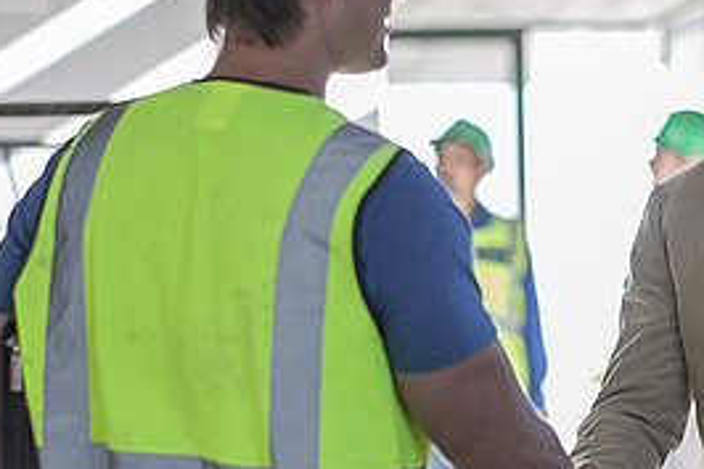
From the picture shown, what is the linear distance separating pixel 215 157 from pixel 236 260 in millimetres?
81

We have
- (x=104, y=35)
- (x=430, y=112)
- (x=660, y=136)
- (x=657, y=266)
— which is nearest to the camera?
(x=657, y=266)

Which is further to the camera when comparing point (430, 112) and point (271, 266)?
point (430, 112)

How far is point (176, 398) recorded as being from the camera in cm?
133

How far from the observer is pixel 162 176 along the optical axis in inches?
52.9

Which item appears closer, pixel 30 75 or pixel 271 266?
pixel 271 266

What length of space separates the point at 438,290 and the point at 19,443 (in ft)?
1.29

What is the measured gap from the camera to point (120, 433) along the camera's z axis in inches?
53.1

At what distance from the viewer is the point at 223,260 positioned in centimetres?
131

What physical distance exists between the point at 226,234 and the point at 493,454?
267mm

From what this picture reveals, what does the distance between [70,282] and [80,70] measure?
8.57 ft

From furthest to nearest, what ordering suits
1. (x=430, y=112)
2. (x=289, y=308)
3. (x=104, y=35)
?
(x=430, y=112) → (x=104, y=35) → (x=289, y=308)

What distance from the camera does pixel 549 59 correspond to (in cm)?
1491

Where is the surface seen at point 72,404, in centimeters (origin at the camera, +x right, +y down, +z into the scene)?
(-22, 13, 140)

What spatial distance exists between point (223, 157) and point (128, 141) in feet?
0.29

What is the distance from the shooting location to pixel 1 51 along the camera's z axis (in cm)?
394

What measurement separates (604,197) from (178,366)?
337 inches

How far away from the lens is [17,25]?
3.93 meters

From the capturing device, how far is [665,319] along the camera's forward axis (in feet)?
7.06

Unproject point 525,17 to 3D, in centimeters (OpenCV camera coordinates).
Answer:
(139, -174, 1453)

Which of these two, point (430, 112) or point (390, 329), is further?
point (430, 112)

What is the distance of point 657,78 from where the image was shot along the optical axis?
1405cm

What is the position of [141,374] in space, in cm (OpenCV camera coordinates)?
(-16, 10, 134)
